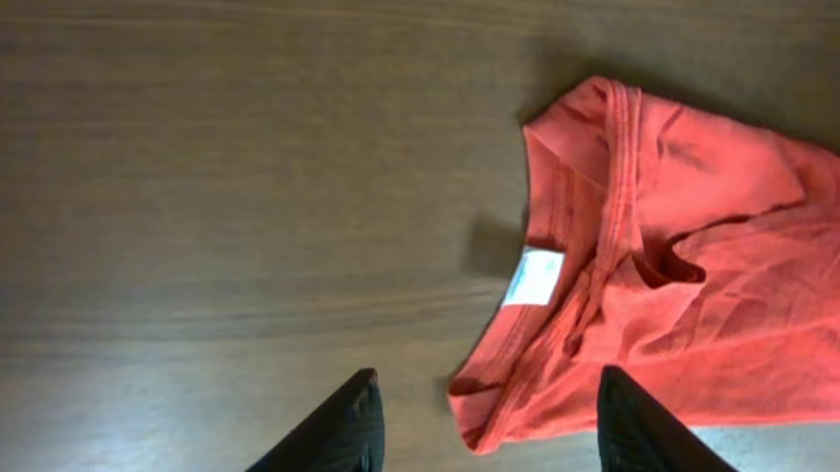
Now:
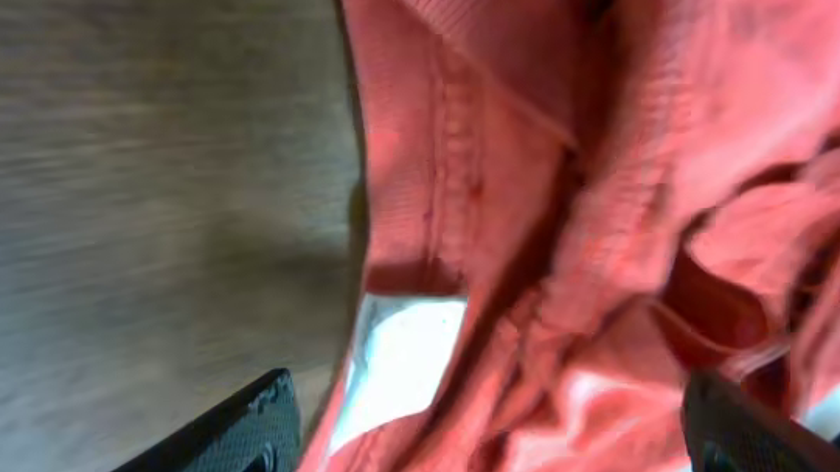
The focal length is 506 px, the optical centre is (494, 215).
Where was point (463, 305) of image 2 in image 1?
[563, 257]
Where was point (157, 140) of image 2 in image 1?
[469, 185]
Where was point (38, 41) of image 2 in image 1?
[450, 157]
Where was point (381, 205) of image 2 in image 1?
[534, 214]
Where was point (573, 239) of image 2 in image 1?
[604, 229]
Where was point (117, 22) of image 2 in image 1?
[467, 152]
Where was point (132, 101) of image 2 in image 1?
[466, 173]
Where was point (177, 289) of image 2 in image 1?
[465, 234]
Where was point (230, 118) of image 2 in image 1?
[489, 179]
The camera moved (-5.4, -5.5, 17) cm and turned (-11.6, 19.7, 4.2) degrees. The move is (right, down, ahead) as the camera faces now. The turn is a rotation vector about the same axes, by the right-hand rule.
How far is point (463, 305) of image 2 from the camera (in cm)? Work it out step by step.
Match in image 1: (563, 257)
Lens distortion: small
Corrected for the turn = (563, 257) rotated by (11.6, -19.7, -4.2) degrees = (386, 154)
Parallax in y = 154 - 305 = -151 px
Pixels from centre = 154 - 215 = -61 px
Depth = (focal length × move down - pixels from centre × move ahead) / parallax = (506 × (-5.5) - (-61) × 17) / (-151) = (-2783 - (-1037)) / (-151) = -1746 / (-151) = 11.6 cm
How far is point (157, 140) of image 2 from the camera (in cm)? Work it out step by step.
Match in image 1: (469, 185)
Lens distortion: small
Corrected for the turn = (469, 185) rotated by (11.6, -19.7, -4.2) degrees = (273, 81)
Parallax in x = 273 - 157 = 116 px
Pixels from centre = 273 - 494 = -221 px
Depth = (focal length × move right - pixels from centre × move ahead) / parallax = (506 × (-5.4) - (-221) × 17) / 116 = (-2732.4 - (-3757)) / 116 = 1024.6 / 116 = 8.8 cm
